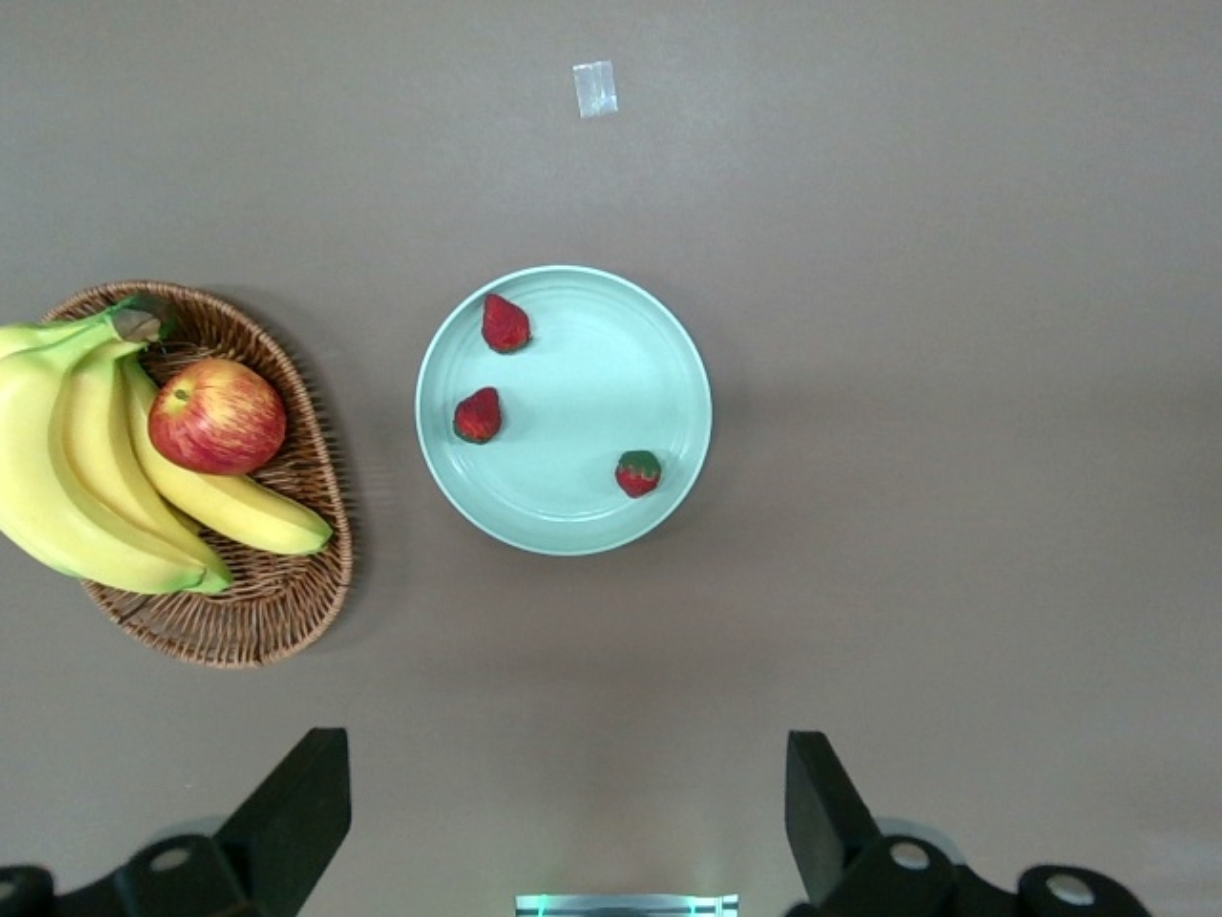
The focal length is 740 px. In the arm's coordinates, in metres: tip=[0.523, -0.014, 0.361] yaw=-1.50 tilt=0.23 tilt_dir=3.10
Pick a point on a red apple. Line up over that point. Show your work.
Red apple: pixel (218, 415)
Spot straight below the gripper: (613, 392)
Error right in the image ≈ -0.239 m
Error up in the image ≈ 0.005 m, after correcting for the viewing angle (in raw pixels, the point is below the landing spot)
Image right, in the arm's axes = (cos(yaw), sin(yaw)) = (cos(-1.50), sin(-1.50)) = (0.071, -0.997)
Image up, in the arm's axes = (-sin(yaw), cos(yaw)) = (0.997, 0.071)
Move = error right · image right + error up · image up = -0.239 · (0.071, -0.997) + 0.005 · (0.997, 0.071) = (-0.012, 0.239) m
New position = tip + move = (0.523, -0.014) + (-0.012, 0.239) = (0.511, 0.225) m
Length of the move = √((-0.012)² + 0.239²) = 0.239 m
Lined up already (within 0.02 m)? 0.239 ≥ 0.02, so no
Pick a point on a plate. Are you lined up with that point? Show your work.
Plate: pixel (573, 381)
Spot straight below the gripper: (613, 392)
Error right in the image ≈ -0.028 m
Error up in the image ≈ 0.008 m
Image right, in the arm's axes = (cos(yaw), sin(yaw)) = (cos(-1.50), sin(-1.50)) = (0.071, -0.997)
Image up, in the arm's axes = (-sin(yaw), cos(yaw)) = (0.997, 0.071)
Move = error right · image right + error up · image up = -0.028 · (0.071, -0.997) + 0.008 · (0.997, 0.071) = (0.006, 0.028) m
New position = tip + move = (0.523, -0.014) + (0.006, 0.028) = (0.529, 0.014) m
Length of the move = √(0.006² + 0.028²) = 0.029 m
Lined up (within 0.02 m)? 0.029 ≥ 0.02, so no
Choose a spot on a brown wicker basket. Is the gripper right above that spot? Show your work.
Brown wicker basket: pixel (287, 593)
Spot straight below the gripper: (613, 392)
Error right in the image ≈ -0.245 m
Error up in the image ≈ -0.144 m
Image right, in the arm's axes = (cos(yaw), sin(yaw)) = (cos(-1.50), sin(-1.50)) = (0.071, -0.997)
Image up, in the arm's axes = (-sin(yaw), cos(yaw)) = (0.997, 0.071)
Move = error right · image right + error up · image up = -0.245 · (0.071, -0.997) + (-0.144) · (0.997, 0.071) = (-0.161, 0.234) m
New position = tip + move = (0.523, -0.014) + (-0.161, 0.234) = (0.362, 0.220) m
Length of the move = √((-0.161)² + 0.234²) = 0.284 m
Lined up (within 0.02 m)? 0.284 ≥ 0.02, so no
